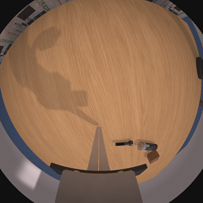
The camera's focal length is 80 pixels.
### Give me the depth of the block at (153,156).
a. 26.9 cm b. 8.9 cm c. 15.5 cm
c

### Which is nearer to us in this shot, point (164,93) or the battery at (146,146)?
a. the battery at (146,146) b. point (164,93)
b

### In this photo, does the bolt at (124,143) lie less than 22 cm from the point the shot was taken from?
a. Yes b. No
a

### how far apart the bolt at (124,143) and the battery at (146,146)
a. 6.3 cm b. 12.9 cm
a

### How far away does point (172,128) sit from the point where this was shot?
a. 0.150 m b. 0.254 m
a

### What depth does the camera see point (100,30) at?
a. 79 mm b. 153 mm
a

